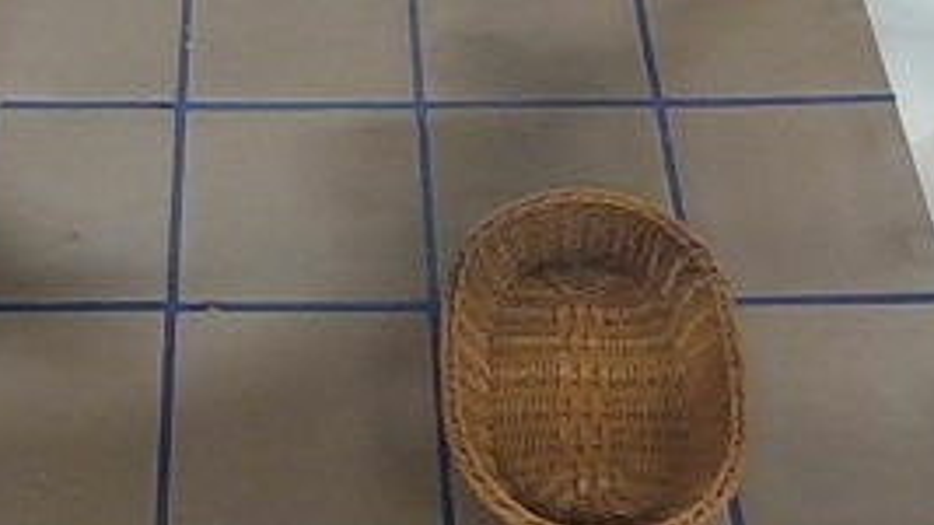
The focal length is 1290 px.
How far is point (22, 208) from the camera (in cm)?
123.8
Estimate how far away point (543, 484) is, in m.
1.074
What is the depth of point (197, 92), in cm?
130.7
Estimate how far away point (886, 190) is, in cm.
123.6
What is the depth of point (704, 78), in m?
1.310
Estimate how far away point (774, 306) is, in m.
1.176
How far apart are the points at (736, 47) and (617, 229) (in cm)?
31.5
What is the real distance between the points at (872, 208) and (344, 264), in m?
0.506
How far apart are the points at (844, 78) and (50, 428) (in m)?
0.863
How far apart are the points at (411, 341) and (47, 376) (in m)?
0.326
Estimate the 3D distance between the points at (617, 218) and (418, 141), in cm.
22.4
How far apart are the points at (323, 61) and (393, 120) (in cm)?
10.3
